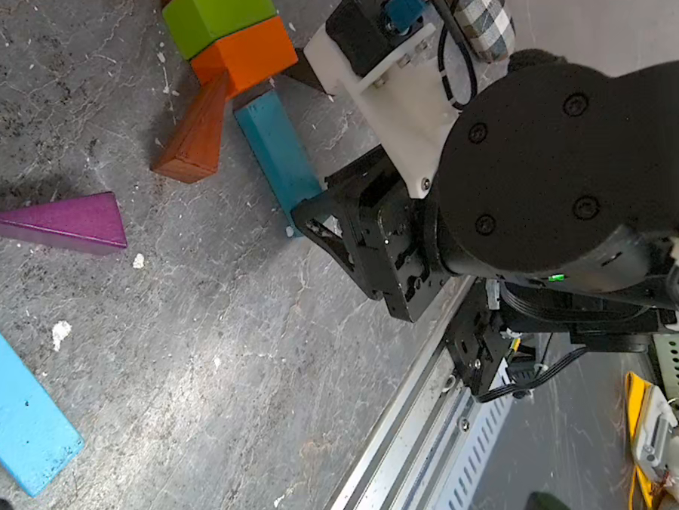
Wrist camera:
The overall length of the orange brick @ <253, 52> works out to 6.3 centimetres.
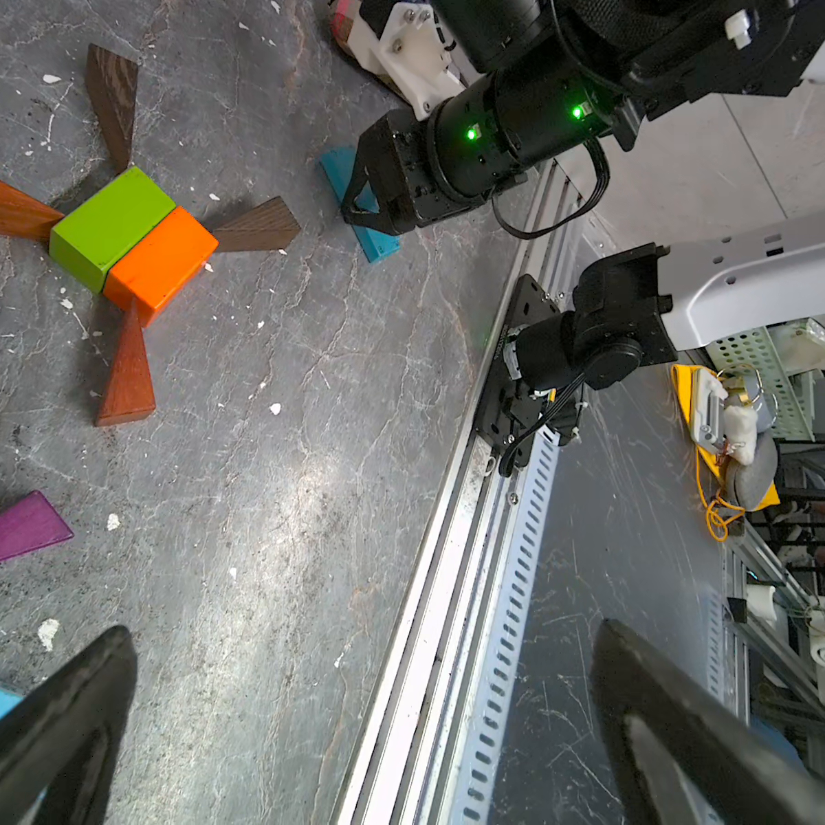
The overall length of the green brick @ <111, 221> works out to 6.5 centimetres.
